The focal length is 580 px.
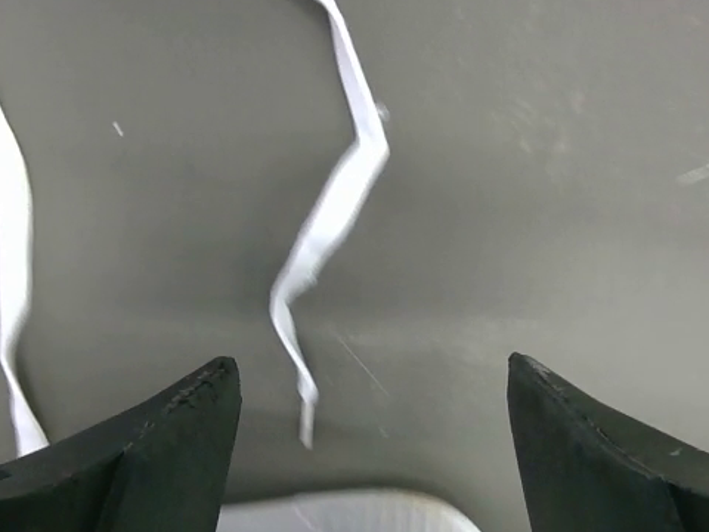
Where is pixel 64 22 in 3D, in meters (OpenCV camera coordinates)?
(-0.077, -0.064, 0.157)

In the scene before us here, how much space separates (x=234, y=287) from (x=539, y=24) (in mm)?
113

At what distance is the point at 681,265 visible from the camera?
0.564 feet

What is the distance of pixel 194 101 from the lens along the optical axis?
16.1 centimetres

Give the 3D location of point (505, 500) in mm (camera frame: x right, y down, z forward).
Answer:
(53, 83, 197)

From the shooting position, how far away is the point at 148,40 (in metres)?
0.157

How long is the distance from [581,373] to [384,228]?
0.080m

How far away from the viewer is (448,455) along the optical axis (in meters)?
0.193

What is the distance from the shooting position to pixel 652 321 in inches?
6.98

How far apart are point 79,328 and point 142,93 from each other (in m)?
0.076

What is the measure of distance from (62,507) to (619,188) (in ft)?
0.516

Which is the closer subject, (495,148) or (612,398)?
(495,148)

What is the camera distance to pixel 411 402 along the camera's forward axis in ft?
0.614

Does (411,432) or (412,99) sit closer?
(412,99)

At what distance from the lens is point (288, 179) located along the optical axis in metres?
0.167

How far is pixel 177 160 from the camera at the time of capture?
166 millimetres

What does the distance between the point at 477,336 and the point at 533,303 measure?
0.065 feet

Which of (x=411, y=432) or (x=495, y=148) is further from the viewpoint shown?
(x=411, y=432)

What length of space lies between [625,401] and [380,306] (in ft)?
0.289

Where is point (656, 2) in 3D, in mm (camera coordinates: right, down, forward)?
(79, -69, 152)

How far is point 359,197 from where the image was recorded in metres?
0.168
